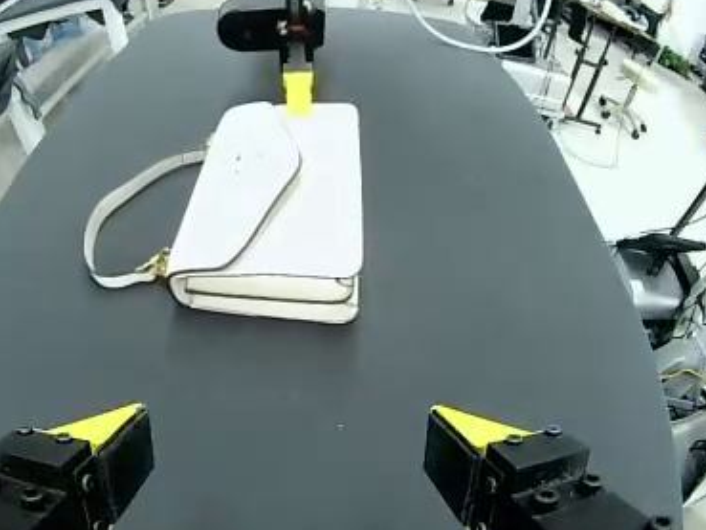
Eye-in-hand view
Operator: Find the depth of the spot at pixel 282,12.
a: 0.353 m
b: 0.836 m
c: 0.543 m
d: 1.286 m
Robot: a: 0.353 m
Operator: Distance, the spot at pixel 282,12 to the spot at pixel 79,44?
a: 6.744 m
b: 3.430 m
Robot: b: 3.430 m
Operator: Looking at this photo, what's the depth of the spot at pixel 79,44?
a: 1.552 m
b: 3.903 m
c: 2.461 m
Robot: c: 2.461 m
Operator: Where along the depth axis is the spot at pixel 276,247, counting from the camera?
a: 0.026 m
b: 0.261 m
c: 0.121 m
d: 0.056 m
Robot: b: 0.261 m
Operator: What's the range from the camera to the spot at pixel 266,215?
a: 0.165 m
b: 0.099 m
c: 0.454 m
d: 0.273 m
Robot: d: 0.273 m
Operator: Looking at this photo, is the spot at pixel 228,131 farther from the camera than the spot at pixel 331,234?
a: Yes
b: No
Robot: a: Yes
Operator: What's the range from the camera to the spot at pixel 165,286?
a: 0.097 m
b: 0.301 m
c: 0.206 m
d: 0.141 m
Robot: b: 0.301 m
